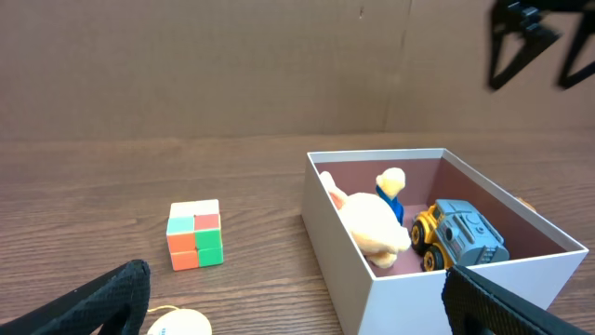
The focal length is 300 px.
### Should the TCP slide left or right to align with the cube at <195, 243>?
left

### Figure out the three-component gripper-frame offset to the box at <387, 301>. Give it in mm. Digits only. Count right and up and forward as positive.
(+64, -108, +82)

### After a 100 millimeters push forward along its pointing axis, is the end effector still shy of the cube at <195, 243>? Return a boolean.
True

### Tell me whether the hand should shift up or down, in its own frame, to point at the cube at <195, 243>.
down

